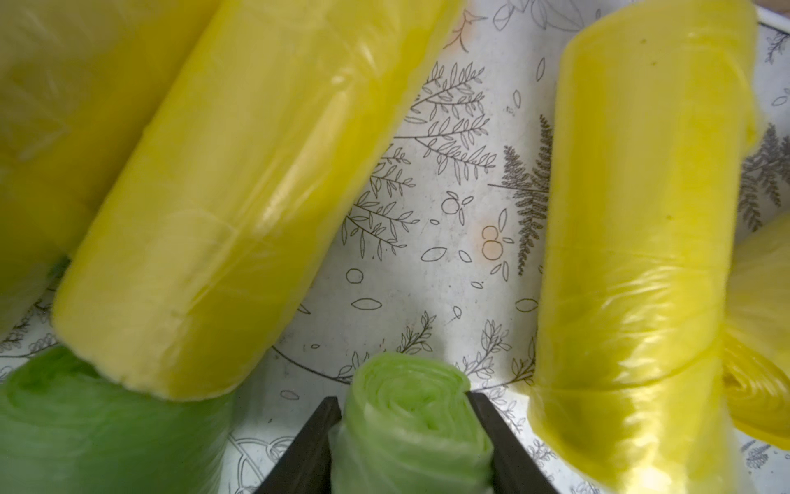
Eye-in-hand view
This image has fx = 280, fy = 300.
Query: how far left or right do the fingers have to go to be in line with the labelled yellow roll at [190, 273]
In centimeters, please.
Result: 4.4 centimeters left
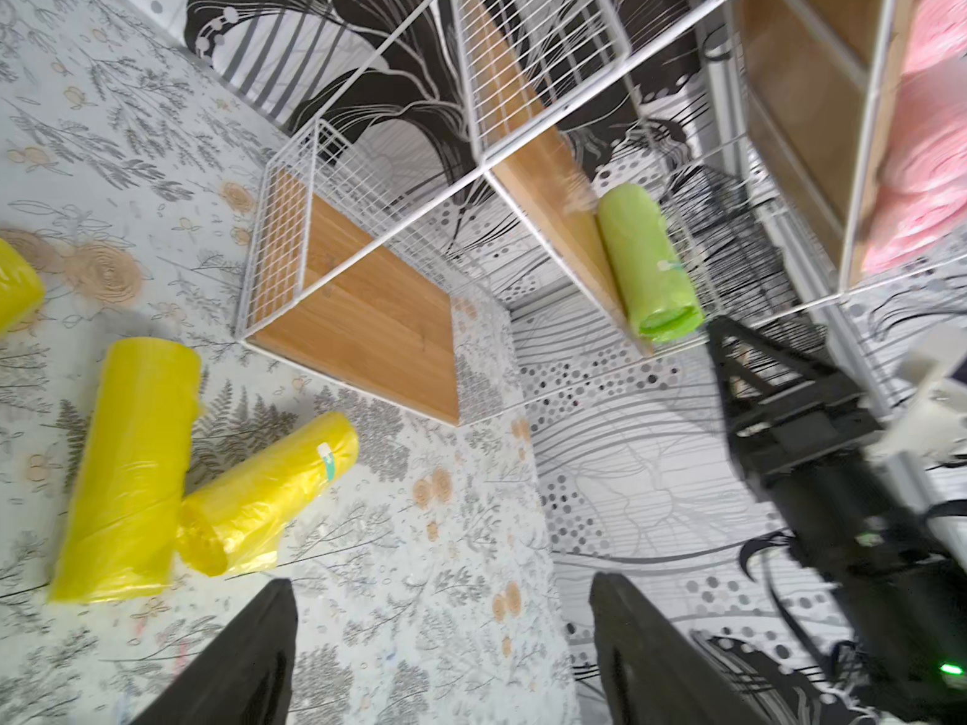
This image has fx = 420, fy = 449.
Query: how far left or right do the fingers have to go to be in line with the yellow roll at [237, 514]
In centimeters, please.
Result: 12.2 centimeters left
